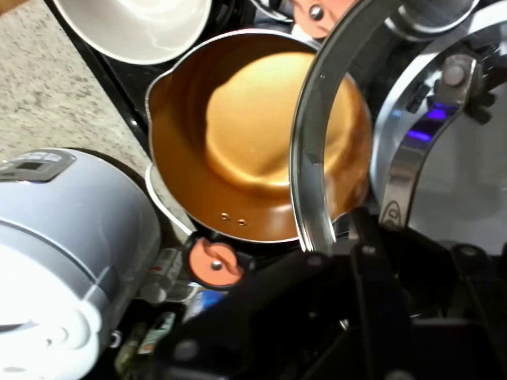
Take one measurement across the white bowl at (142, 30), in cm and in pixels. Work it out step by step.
True span ≈ 12.2 cm
Opposite edges: (75, 32), (202, 32)
Apparent span = 202 - 75 = 127 px
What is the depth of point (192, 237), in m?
0.43
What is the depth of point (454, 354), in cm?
8.6
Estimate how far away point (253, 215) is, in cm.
48.4
